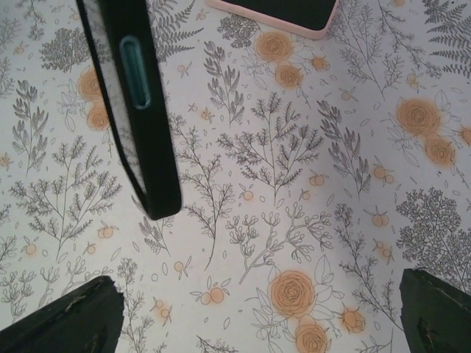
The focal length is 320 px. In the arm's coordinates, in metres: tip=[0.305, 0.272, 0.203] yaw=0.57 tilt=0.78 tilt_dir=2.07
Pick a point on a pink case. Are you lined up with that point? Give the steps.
Pink case: pixel (314, 34)
Going straight down, the gripper lands at: (250, 290)
Offset right in the image: about 0.069 m
Offset up in the image: about 0.268 m
Image right, in the arm's axes = (cos(yaw), sin(yaw)) = (cos(0.57), sin(0.57)) = (0.842, 0.540)
Image up, in the arm's axes = (-sin(yaw), cos(yaw)) = (-0.540, 0.842)
Move = offset right * image right + offset up * image up = 0.069 * (0.842, 0.540) + 0.268 * (-0.540, 0.842) = (-0.087, 0.263) m
Goal = tip + move = (0.305, 0.272) + (-0.087, 0.263) = (0.218, 0.535) m
Length of the move = sqrt((-0.087)^2 + 0.263^2) = 0.277 m
Lined up (within 0.02 m)? 0.277 >= 0.02, so no
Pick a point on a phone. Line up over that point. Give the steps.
Phone: pixel (115, 20)
Going straight down, the gripper lands at: (250, 290)
Offset right in the image: about -0.040 m
Offset up in the image: about 0.066 m
Image right, in the arm's axes = (cos(yaw), sin(yaw)) = (cos(0.57), sin(0.57)) = (0.842, 0.540)
Image up, in the arm's axes = (-sin(yaw), cos(yaw)) = (-0.540, 0.842)
Move = offset right * image right + offset up * image up = -0.040 * (0.842, 0.540) + 0.066 * (-0.540, 0.842) = (-0.069, 0.034) m
Goal = tip + move = (0.305, 0.272) + (-0.069, 0.034) = (0.236, 0.306) m
Length of the move = sqrt((-0.069)^2 + 0.034^2) = 0.077 m
Lined up before moving (within 0.02 m)? 0.077 >= 0.02, so no
